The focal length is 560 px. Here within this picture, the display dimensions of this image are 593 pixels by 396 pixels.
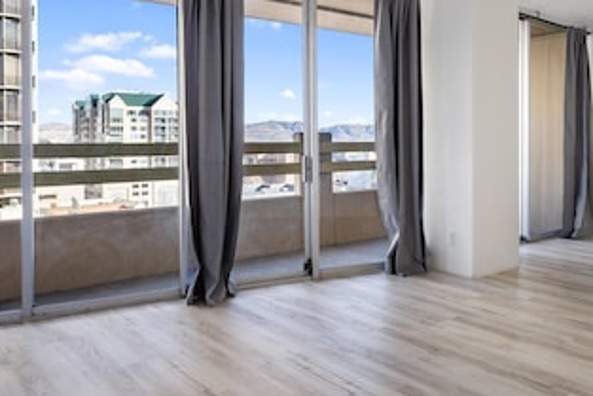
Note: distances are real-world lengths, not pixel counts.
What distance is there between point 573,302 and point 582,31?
12.6ft

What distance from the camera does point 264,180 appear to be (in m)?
4.70

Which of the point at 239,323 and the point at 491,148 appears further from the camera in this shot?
the point at 491,148

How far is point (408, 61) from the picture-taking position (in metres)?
4.66

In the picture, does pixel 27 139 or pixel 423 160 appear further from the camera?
pixel 423 160

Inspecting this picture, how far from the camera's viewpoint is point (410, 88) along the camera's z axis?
4.68 meters

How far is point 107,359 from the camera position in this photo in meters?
3.37

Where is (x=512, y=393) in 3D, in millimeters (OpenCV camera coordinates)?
(994, 892, 2513)

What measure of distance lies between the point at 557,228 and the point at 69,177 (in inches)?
200

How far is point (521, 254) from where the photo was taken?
212 inches

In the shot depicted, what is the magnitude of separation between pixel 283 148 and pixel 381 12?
4.63 ft

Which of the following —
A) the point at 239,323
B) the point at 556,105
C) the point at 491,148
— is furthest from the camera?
the point at 556,105

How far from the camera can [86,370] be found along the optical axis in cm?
322

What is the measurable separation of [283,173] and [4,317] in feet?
6.73

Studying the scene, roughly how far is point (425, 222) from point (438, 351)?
201 centimetres

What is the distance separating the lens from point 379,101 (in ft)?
15.3

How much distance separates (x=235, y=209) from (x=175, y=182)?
0.50 metres

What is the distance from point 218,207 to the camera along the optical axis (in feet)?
14.3

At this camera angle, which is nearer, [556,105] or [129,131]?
[129,131]

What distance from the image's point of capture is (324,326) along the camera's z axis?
362cm

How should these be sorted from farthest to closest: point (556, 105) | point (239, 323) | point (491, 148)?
1. point (556, 105)
2. point (491, 148)
3. point (239, 323)

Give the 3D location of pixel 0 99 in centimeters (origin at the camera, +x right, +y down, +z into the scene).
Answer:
(-187, -67, 409)

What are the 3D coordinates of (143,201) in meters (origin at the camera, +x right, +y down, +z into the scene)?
(-1.08, 0.01, 4.49)
